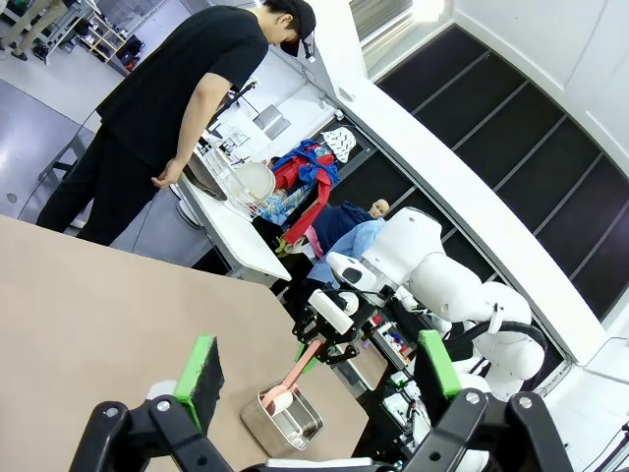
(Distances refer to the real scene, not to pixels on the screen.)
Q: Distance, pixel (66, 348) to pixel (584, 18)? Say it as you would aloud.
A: Four hundred nineteen centimetres.
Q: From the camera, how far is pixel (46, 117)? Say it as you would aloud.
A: Two hundred twenty-eight centimetres.
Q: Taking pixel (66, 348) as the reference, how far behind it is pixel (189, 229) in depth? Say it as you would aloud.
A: Three hundred twenty-one centimetres.
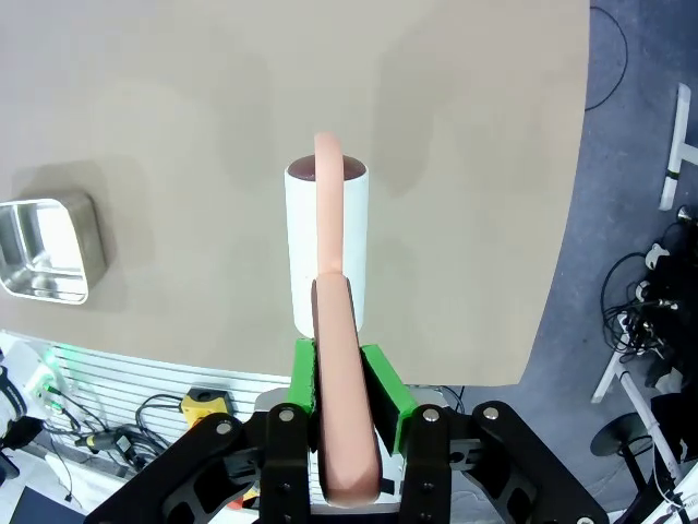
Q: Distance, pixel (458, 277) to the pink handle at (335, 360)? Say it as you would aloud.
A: Twenty-nine centimetres.
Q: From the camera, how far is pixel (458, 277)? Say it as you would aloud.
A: Forty centimetres.
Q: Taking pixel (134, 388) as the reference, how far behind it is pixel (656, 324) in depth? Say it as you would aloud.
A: Forty centimetres.
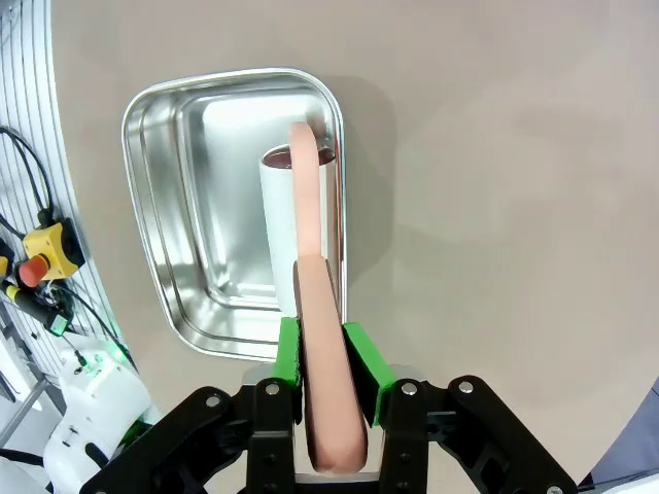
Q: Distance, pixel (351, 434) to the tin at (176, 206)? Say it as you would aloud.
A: Twenty centimetres.
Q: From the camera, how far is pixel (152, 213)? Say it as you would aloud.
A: Twenty-two centimetres.
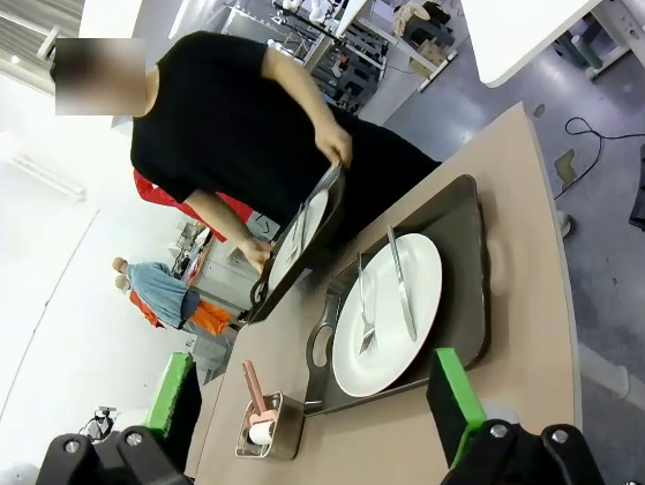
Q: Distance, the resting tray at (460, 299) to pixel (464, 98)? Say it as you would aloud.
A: Two hundred forty-five centimetres.
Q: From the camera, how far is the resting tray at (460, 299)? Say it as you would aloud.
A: Fifty centimetres.
